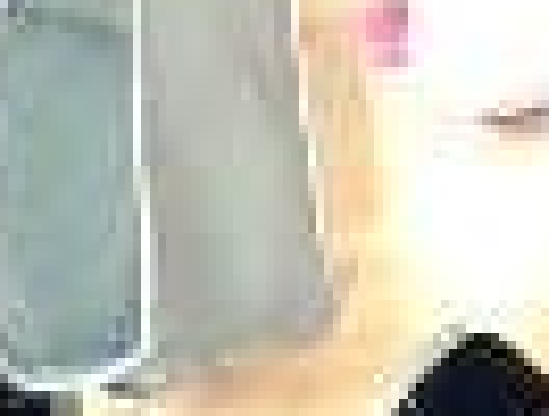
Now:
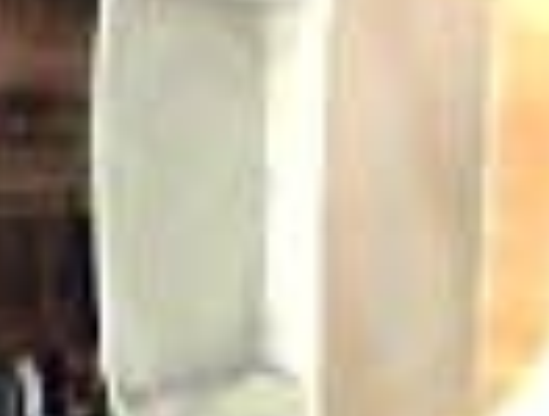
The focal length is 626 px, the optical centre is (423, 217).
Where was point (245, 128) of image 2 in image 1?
[117, 137]
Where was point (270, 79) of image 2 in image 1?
[136, 98]
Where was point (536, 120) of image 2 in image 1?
[334, 34]
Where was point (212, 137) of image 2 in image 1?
[87, 140]
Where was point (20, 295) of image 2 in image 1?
out of view
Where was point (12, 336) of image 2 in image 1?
out of view
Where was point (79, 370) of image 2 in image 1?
out of view
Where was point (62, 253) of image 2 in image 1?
out of view
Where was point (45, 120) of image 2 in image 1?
out of view
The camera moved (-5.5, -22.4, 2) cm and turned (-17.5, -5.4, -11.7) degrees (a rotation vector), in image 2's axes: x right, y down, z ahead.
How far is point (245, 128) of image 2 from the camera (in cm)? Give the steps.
Same point in image 1: (117, 137)
Lens distortion: too large to triangulate
Depth ~ 51.0 cm
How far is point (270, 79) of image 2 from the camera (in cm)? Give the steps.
Same point in image 1: (136, 98)
Lens distortion: too large to triangulate
Depth ~ 51.9 cm
